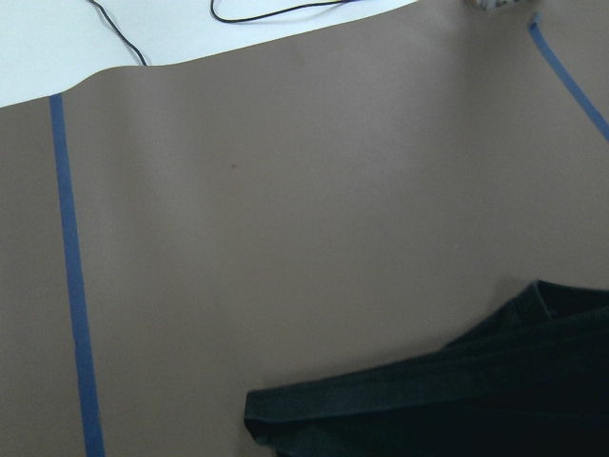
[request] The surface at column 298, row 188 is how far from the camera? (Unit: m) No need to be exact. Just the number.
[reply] 0.32
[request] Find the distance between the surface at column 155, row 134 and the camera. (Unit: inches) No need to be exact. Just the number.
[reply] 13
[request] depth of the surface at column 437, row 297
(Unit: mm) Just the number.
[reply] 281
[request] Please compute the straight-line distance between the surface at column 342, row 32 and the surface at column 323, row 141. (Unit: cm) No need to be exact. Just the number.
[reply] 12
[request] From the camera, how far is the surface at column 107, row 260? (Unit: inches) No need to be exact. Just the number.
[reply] 12
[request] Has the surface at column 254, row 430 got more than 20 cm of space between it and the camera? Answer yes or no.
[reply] Yes.
